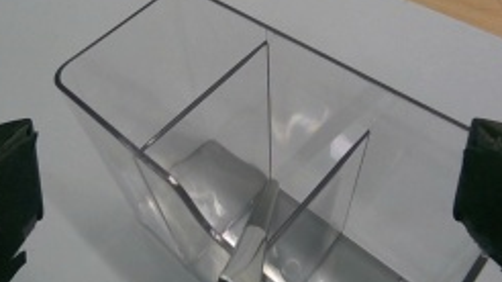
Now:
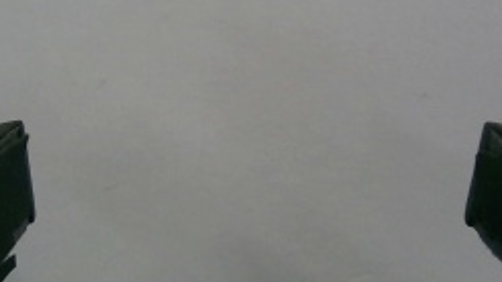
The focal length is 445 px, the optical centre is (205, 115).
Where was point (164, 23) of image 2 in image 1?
out of view
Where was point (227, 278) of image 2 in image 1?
out of view
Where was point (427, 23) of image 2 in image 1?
out of view
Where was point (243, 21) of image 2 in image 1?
out of view
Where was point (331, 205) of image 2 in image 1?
out of view
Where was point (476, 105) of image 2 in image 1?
out of view
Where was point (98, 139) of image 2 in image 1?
out of view
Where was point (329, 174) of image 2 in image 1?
out of view
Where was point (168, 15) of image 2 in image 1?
out of view
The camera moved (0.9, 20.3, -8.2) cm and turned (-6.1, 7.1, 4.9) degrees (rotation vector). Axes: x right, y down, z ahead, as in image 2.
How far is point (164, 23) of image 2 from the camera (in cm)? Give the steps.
Match in image 1: out of view, so can't triangulate
Estimated depth: about 22.4 cm
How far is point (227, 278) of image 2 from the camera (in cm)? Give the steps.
Match in image 1: out of view, so can't triangulate
Estimated depth: about 15.8 cm
